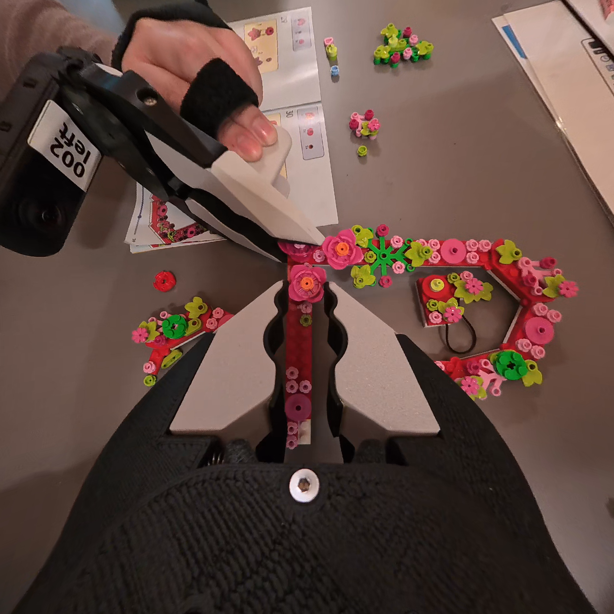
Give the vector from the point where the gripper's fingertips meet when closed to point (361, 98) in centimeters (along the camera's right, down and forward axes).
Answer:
(4.9, -17.1, 7.5)

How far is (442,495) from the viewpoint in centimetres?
4.9

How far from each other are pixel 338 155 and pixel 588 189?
183 mm

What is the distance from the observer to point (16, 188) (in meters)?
0.130

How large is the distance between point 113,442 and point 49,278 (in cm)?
23.4

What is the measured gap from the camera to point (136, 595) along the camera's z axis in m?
0.038

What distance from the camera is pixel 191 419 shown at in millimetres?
67

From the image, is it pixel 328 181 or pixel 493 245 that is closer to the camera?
pixel 493 245

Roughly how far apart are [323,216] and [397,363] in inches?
5.88

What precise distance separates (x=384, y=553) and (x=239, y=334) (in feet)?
0.236

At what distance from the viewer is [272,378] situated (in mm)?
78

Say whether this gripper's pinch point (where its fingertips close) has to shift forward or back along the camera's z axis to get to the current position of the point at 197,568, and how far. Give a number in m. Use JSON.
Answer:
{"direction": "back", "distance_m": 0.113}

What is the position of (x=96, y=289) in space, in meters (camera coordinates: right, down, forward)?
(-0.169, -0.014, 0.207)

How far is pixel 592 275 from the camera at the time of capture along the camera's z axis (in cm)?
17.0

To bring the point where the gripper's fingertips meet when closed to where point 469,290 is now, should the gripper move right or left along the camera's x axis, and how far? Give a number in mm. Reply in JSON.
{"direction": "right", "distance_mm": 100}

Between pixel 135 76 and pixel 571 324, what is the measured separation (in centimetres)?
27.6

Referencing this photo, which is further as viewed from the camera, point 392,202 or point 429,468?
point 392,202

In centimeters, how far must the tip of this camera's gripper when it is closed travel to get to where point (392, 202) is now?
10.6

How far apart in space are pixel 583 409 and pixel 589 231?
0.119 metres

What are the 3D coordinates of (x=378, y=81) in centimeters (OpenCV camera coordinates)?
(6.4, -20.2, 23.1)

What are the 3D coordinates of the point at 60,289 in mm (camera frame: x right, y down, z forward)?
(-201, -14, 210)

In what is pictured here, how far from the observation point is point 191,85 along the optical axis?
0.122m

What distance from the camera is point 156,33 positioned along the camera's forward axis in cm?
13.0

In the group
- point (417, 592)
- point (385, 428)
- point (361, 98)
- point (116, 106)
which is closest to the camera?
point (417, 592)

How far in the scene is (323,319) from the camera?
18.2cm

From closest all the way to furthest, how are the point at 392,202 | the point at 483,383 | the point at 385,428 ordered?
the point at 385,428 < the point at 483,383 < the point at 392,202

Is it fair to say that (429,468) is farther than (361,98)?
No
